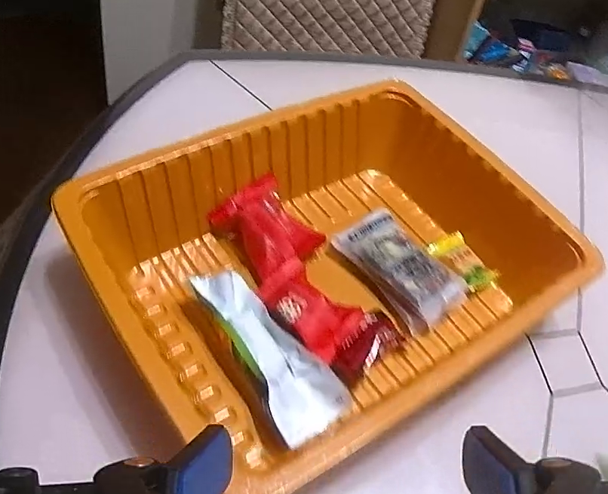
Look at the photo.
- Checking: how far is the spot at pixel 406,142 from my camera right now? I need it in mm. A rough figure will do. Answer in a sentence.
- Along the camera's viewing axis, the spot at pixel 406,142 is 422 mm out.
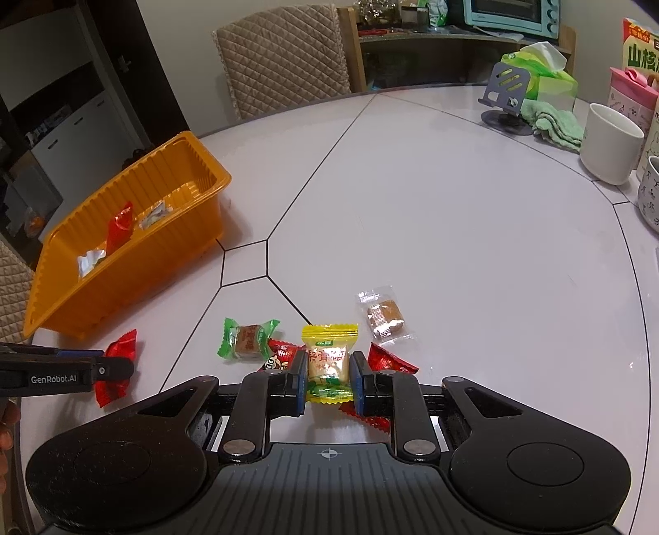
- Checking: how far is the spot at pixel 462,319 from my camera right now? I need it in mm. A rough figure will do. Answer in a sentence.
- Along the camera's viewing axis, the spot at pixel 462,319 is 205 mm out.
